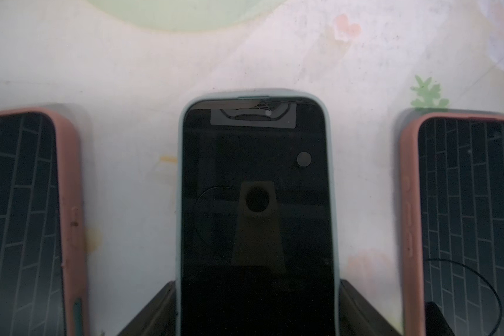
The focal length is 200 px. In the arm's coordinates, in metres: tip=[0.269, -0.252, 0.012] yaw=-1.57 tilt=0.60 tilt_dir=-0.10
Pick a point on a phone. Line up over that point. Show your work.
Phone: pixel (32, 226)
Where the gripper would land: (256, 282)
Offset right in the image ≈ -0.102 m
Offset up in the image ≈ 0.027 m
Image right, in the arm's axes = (cos(yaw), sin(yaw)) = (cos(-1.57), sin(-1.57)) = (0.001, -1.000)
Image up, in the arm's axes = (-sin(yaw), cos(yaw)) = (1.000, 0.001)
Move = offset right · image right + offset up · image up = -0.102 · (0.001, -1.000) + 0.027 · (1.000, 0.001) = (0.027, 0.102) m
Goal = tip + move = (0.269, -0.252) + (0.027, 0.102) = (0.296, -0.150) m
Length of the move = √(0.027² + 0.102²) = 0.106 m
Lined up to begin with (within 0.02 m)? 0.106 ≥ 0.02, so no
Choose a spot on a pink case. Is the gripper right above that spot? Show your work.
Pink case: pixel (73, 250)
Where the gripper would land: (256, 282)
Offset right in the image ≈ -0.084 m
Offset up in the image ≈ 0.016 m
Image right, in the arm's axes = (cos(yaw), sin(yaw)) = (cos(-1.57), sin(-1.57)) = (0.001, -1.000)
Image up, in the arm's axes = (-sin(yaw), cos(yaw)) = (1.000, 0.001)
Move = offset right · image right + offset up · image up = -0.084 · (0.001, -1.000) + 0.016 · (1.000, 0.001) = (0.016, 0.084) m
Goal = tip + move = (0.269, -0.252) + (0.016, 0.084) = (0.285, -0.168) m
Length of the move = √(0.016² + 0.084²) = 0.086 m
Lined up (within 0.02 m)? 0.086 ≥ 0.02, so no
